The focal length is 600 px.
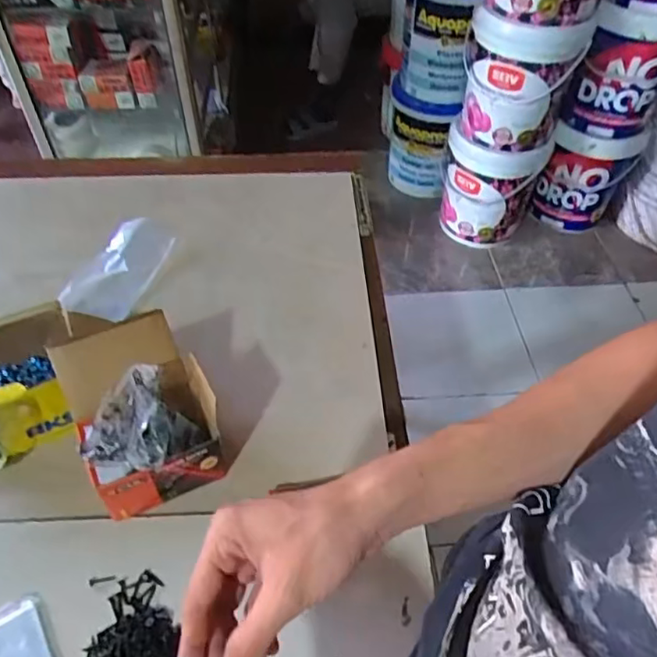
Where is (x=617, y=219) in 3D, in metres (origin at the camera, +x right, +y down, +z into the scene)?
(1.004, -0.378, 2.077)

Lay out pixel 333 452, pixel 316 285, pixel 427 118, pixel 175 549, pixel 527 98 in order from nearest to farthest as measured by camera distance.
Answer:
pixel 175 549
pixel 333 452
pixel 316 285
pixel 527 98
pixel 427 118

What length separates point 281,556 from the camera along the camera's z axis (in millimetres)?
311

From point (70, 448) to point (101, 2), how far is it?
1042mm

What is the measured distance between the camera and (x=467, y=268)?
2.058 metres

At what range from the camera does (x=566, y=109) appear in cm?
174.9

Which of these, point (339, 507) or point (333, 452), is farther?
point (333, 452)

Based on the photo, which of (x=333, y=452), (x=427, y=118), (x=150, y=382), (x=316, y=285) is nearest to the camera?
(x=150, y=382)

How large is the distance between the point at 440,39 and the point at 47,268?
56.40 inches

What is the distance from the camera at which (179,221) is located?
3.211 feet

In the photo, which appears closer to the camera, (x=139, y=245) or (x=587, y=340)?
(x=139, y=245)

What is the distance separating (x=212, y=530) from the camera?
330 mm

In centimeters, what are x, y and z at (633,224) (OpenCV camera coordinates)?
(105.7, -36.0, 206.9)

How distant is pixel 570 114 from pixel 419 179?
56.7 centimetres

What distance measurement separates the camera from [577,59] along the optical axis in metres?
1.584

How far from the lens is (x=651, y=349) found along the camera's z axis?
0.361m

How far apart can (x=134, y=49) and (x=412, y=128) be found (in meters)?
0.988

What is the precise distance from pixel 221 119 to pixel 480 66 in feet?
3.272

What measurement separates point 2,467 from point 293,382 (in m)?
0.331

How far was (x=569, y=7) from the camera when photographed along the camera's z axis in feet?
4.774

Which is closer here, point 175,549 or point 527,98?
point 175,549

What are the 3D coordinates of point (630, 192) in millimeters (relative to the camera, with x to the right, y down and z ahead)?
(1011, -455, 1999)

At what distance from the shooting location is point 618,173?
1958 millimetres
